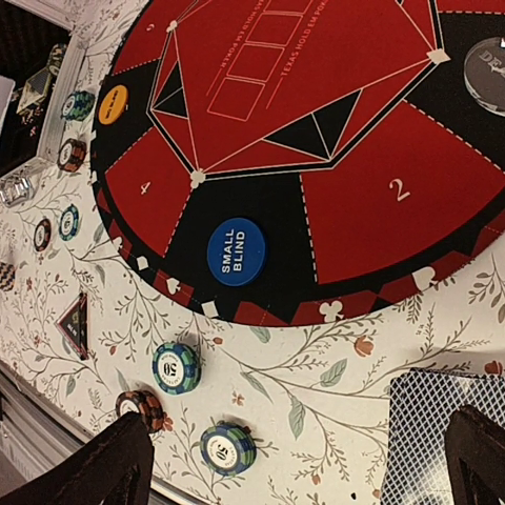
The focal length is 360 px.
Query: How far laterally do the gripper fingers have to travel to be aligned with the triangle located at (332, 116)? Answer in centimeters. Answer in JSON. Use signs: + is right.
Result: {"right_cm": 2.6}
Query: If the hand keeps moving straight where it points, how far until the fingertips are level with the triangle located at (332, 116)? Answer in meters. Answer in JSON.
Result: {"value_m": 0.192}
